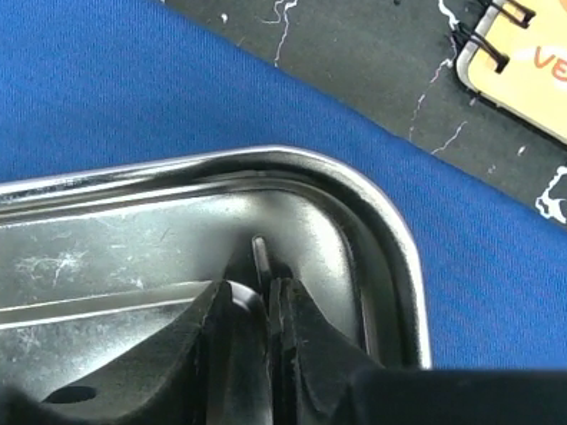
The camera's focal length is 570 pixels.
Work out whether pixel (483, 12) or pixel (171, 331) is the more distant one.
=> pixel (483, 12)
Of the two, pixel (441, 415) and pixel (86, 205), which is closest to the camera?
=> pixel (441, 415)
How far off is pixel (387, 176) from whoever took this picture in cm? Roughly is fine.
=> 15
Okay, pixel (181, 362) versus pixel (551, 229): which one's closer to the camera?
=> pixel (181, 362)
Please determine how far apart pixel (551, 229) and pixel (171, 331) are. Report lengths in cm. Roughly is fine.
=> 11
